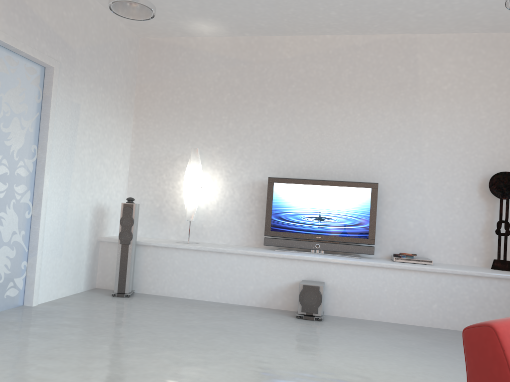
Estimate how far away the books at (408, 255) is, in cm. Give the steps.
Edges: (398, 254), (416, 255)
Actual span ≈ 22.0 cm
Apparent span = √((416 - 398)² + (255 - 254)²) = 18 px
Focal length ≈ 440 px
Depth = focal length × actual span / apparent span = 440 × 22.0 / 18 = 537.8 cm
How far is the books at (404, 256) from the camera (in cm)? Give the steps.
Edges: (393, 255), (416, 256)
Actual span ≈ 27.3 cm
Apparent span = √((416 - 393)² + (256 - 255)²) = 23 px
Depth = focal length × actual span / apparent span = 440 × 27.3 / 23 = 522.3 cm
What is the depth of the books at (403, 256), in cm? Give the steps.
Edges: (393, 255), (413, 257)
Actual span ≈ 24.6 cm
Apparent span = √((413 - 393)² + (257 - 255)²) = 20 px
Depth = focal length × actual span / apparent span = 440 × 24.6 / 20 = 541.2 cm
